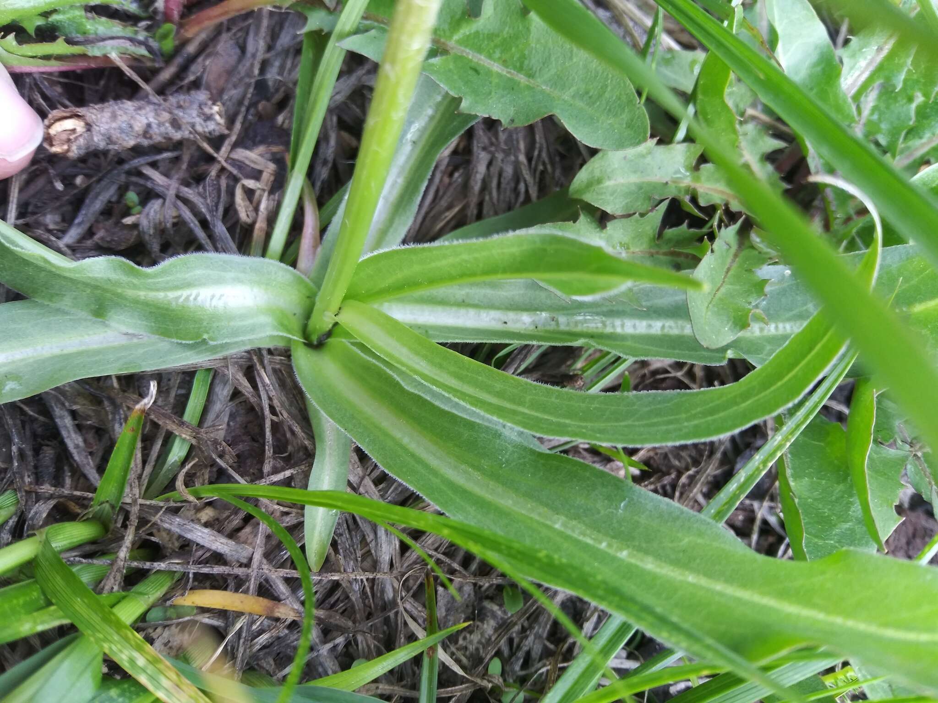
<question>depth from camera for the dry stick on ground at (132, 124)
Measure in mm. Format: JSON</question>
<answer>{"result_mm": 132}</answer>
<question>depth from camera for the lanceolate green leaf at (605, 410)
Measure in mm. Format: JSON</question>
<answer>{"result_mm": 106}</answer>
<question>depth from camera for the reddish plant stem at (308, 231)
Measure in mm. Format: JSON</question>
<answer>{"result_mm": 134}</answer>
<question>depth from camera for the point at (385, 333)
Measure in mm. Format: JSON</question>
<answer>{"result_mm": 113}</answer>
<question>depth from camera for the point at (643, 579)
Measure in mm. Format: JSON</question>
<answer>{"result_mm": 98}</answer>
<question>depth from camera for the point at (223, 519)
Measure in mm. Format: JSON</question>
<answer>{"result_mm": 127}</answer>
